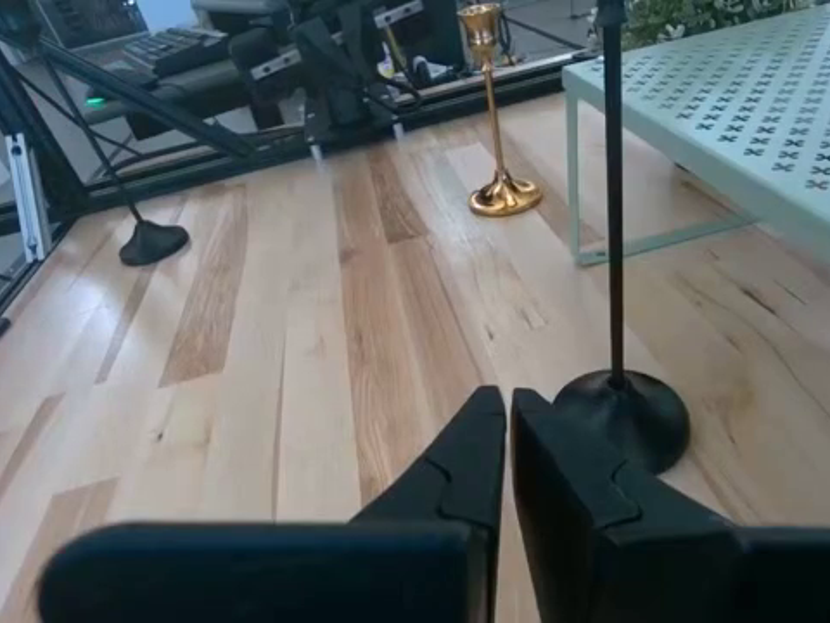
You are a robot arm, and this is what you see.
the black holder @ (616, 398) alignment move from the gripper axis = Right: 7 centimetres / down: 7 centimetres.
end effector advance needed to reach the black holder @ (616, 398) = 14 centimetres.
